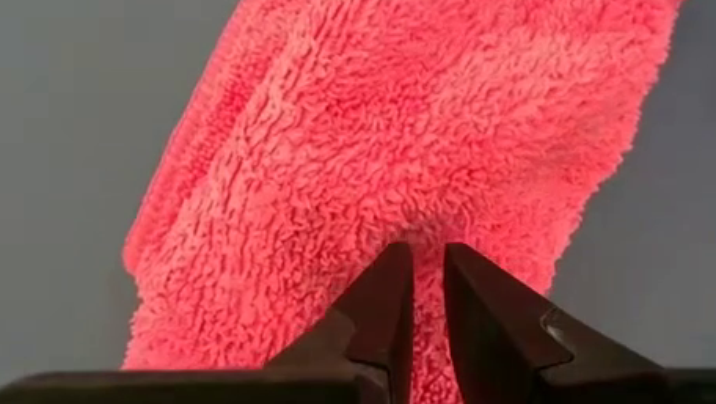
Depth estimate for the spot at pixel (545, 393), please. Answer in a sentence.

The camera is 55 millimeters from the spot at pixel (545, 393).

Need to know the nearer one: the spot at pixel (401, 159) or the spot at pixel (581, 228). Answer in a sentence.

It looks like the spot at pixel (401, 159) is nearer.

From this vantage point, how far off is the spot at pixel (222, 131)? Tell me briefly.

110 millimeters from the camera.

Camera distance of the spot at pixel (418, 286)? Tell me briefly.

About 109 millimeters from the camera.

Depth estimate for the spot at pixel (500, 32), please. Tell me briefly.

Approximately 108 millimeters.

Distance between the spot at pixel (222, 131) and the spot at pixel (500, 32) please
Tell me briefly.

64 millimeters

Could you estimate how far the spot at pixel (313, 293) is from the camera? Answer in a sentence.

It's about 105 millimeters away.

